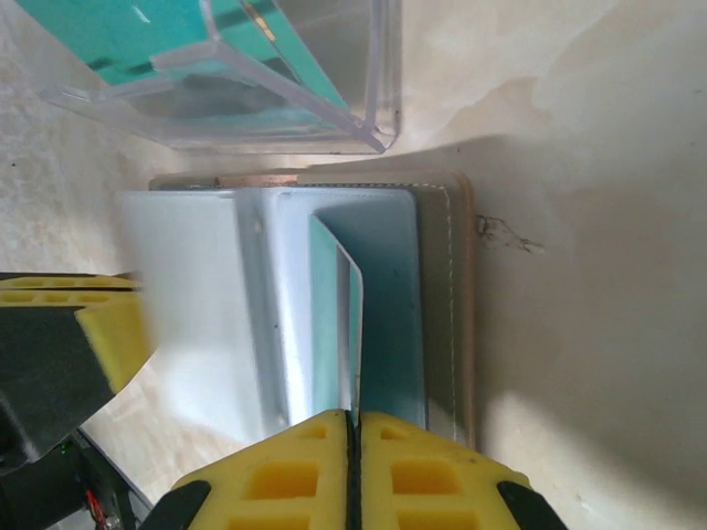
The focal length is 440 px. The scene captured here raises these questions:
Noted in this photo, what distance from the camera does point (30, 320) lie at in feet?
0.46

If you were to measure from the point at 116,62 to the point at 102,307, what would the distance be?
83 mm

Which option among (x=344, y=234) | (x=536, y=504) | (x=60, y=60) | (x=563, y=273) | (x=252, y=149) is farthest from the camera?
(x=60, y=60)

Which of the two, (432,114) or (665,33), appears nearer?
(665,33)

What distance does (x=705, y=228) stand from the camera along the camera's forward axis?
0.225 ft

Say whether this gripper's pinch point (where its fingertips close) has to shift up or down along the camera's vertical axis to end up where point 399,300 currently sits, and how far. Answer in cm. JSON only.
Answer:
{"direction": "up", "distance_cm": 2.8}

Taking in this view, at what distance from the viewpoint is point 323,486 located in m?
0.06

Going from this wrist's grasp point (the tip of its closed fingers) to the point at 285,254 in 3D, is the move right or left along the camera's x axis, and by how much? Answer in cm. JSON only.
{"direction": "left", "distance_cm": 2.1}

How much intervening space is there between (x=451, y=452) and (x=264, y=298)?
0.270ft

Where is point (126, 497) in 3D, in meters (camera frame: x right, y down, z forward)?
(-0.189, 0.189, 0.357)

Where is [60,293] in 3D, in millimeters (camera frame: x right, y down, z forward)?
(-112, 9, 164)

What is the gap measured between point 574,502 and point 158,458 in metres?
0.27

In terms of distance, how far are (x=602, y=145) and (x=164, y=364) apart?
0.549ft

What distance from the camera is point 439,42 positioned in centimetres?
9.1

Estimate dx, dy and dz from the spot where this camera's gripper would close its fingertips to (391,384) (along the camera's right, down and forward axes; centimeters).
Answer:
(0.9, -0.5, 2.1)

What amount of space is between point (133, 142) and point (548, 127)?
0.604 ft

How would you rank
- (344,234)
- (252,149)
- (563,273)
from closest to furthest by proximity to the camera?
(563,273) → (344,234) → (252,149)

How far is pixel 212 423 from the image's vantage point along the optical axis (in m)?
0.17

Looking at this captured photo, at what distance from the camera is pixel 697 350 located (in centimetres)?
7.3

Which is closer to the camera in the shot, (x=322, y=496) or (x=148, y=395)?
(x=322, y=496)

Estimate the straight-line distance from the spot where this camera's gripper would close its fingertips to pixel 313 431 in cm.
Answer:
1.6

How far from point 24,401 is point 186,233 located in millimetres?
79

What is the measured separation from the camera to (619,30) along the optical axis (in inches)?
2.76

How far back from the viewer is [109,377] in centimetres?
15.9

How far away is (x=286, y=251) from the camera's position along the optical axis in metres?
0.13

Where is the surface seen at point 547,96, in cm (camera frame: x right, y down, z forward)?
(3.6, -3.2, 7.9)

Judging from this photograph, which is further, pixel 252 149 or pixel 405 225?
pixel 252 149
